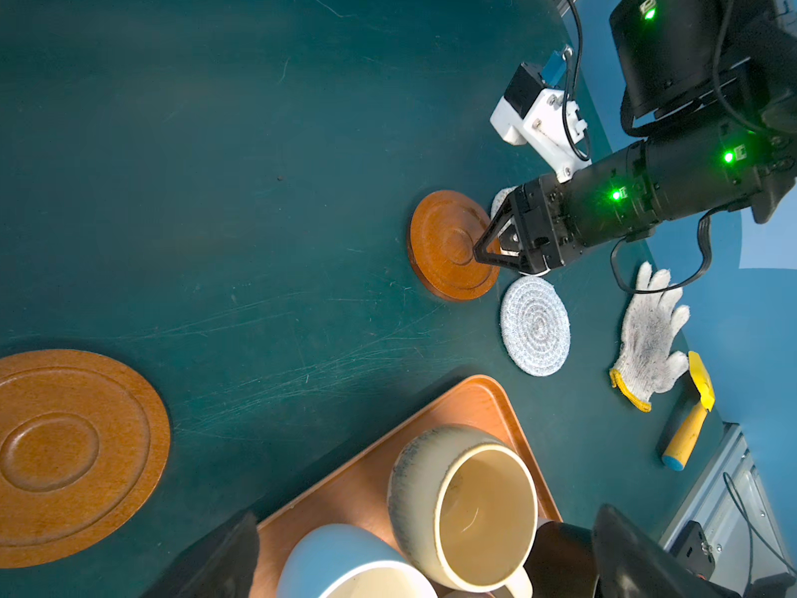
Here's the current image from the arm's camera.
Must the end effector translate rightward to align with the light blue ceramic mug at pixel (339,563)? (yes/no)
no
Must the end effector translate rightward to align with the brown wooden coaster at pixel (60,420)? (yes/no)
no
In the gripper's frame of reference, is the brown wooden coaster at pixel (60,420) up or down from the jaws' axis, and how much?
down: 4.3 centimetres
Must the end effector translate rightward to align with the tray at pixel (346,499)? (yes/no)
no
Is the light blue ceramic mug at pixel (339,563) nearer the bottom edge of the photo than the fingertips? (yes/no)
yes
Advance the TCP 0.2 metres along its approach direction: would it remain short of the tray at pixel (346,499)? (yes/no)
no
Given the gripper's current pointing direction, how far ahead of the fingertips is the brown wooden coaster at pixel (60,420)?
9.0 centimetres
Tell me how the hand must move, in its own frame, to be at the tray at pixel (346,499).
left: 5.9 centimetres, then down: 14.2 centimetres, then forward: 11.7 centimetres
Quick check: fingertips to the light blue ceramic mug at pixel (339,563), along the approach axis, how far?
4.3 centimetres
